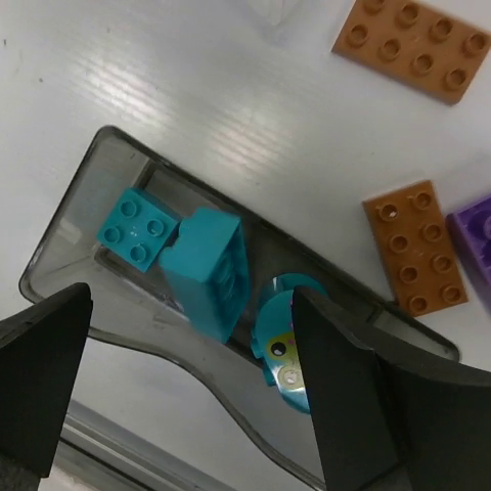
<question>Would the orange lego located at (411, 41) survive a crop that discards the right half of the image?</question>
<answer>No</answer>
<question>True or false: from the camera, it is false that the orange lego located at (411, 41) is right of the purple lego located at (486, 227)?</question>
<answer>True</answer>
<question>In top-left-origin pixel coordinates, is the y of the orange lego located at (411, 41) minus the y of the purple lego located at (486, 227) positive or negative?</question>
<answer>Negative</answer>
